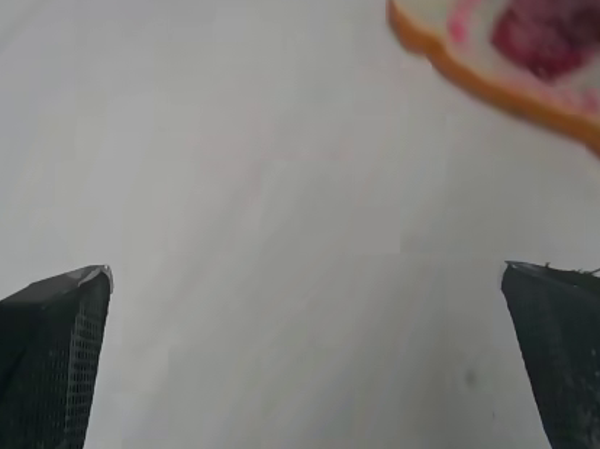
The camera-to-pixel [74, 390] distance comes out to 82mm.
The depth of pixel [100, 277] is 97mm.
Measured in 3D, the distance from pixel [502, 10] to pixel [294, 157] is 88mm.
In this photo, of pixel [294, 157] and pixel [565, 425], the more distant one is pixel [294, 157].
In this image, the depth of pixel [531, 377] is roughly 94mm.
